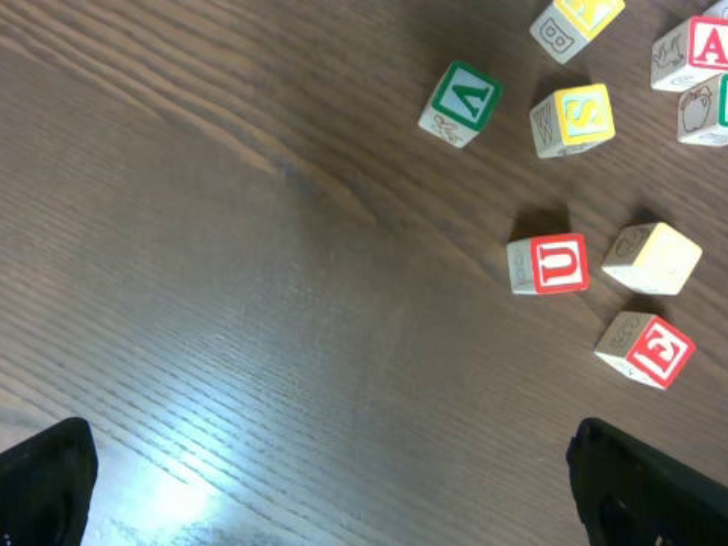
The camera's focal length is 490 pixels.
Judging by eye, pixel 619,234 is 30 cm from the camera.
Pixel 244,149 has a depth from the camera of 28 cm.
Measured point to point, pixel 619,234 and pixel 244,149 are 23 cm apart.
From the lens, pixel 457,282 is about 29 cm away.
